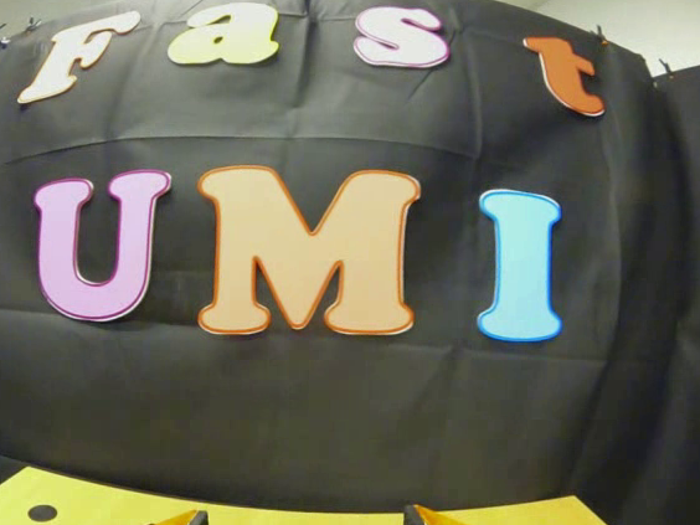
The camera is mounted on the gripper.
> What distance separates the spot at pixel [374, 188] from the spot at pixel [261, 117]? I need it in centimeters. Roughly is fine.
25 cm
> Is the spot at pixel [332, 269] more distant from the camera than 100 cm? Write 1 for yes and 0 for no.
0
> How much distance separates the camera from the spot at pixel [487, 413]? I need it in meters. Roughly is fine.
0.64 m
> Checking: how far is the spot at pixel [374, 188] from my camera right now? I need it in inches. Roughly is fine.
27 in
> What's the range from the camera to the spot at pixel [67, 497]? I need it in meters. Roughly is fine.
0.46 m
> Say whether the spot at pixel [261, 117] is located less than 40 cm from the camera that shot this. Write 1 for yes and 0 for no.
0
